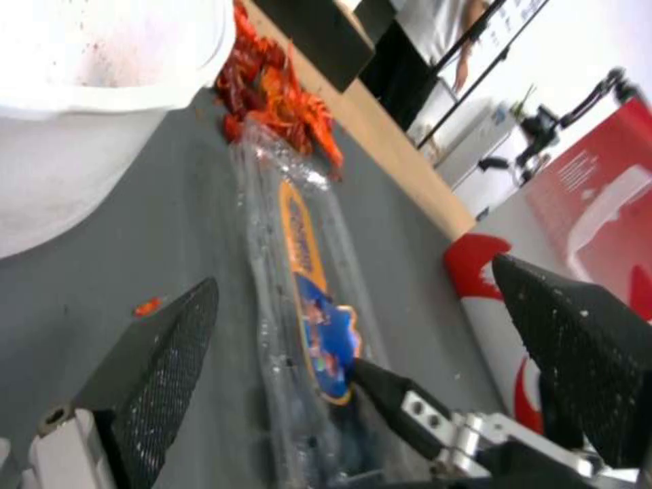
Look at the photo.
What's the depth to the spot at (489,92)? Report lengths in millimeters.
2766 millimeters
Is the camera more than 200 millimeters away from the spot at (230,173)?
yes
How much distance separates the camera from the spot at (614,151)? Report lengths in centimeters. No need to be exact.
40 centimeters
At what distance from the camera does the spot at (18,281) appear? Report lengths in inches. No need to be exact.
5 inches
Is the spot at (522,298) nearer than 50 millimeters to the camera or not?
no
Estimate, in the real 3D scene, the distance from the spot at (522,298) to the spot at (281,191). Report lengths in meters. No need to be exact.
0.18 meters
